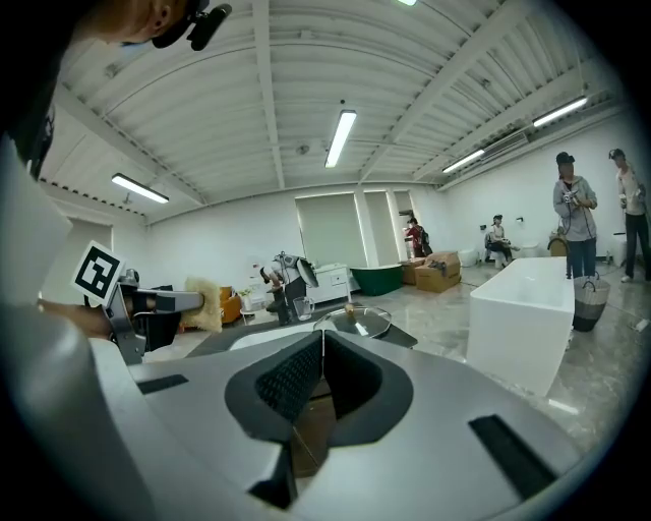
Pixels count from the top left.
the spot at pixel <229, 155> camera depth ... 1.9 m.
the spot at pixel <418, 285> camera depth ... 2.8 m.
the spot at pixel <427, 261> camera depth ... 2.9 m.
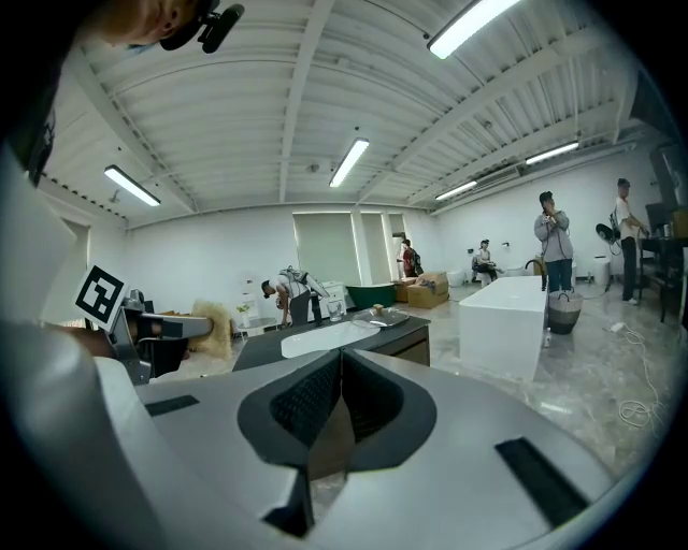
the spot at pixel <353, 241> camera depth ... 4.1 m.
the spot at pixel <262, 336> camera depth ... 0.8 m.
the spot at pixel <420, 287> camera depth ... 3.1 m.
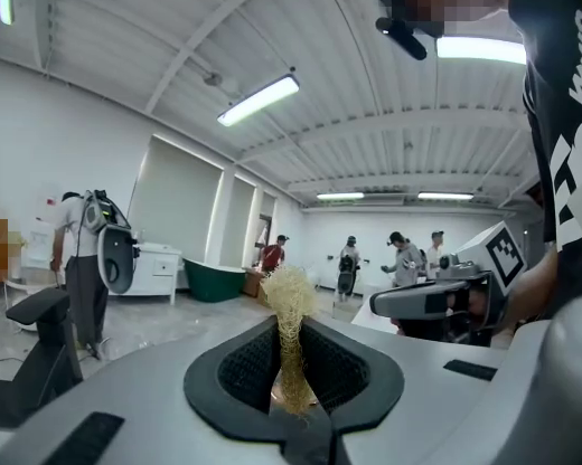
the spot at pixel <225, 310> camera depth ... 2.3 m.
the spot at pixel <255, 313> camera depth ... 2.4 m.
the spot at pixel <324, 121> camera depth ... 2.1 m.
